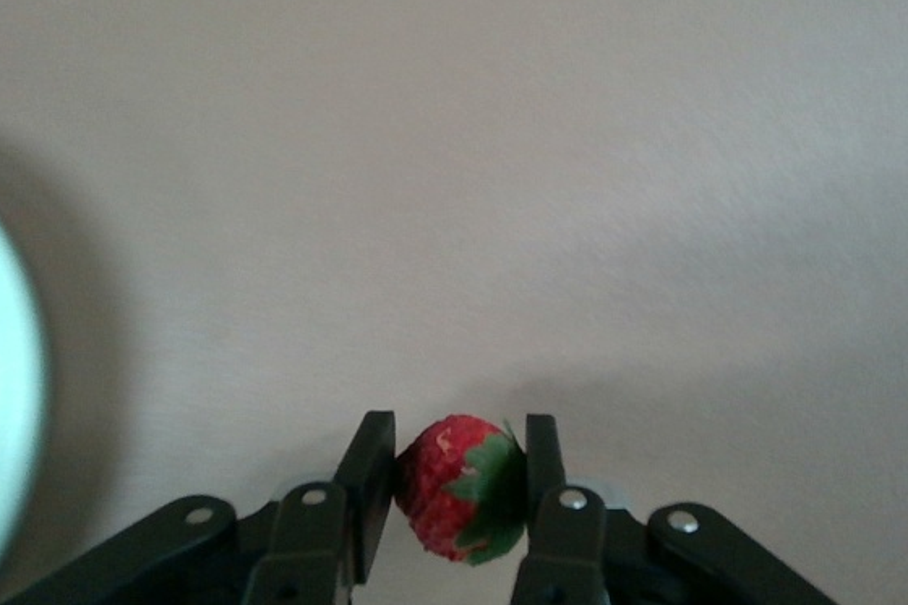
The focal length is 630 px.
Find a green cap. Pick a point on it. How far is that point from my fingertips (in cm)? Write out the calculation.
Where the fingertips would meet: at (458, 473), depth: about 16.4 cm
Green cap: at (458, 487), depth: about 13.6 cm
Forward = object depth - fingertip depth = 13.6 - 16.4 = -2.8 cm
Right of the fingertips: about 0.2 cm
Down from the fingertips: about -0.7 cm
Total distance = sqrt(forward^2 + right^2 + down^2) = sqrt((-2.8)^2 + 0.2^2 + (-0.7)^2) = 2.9 cm
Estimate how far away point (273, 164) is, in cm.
21.8
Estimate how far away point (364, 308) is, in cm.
21.1
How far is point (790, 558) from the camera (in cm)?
20.5
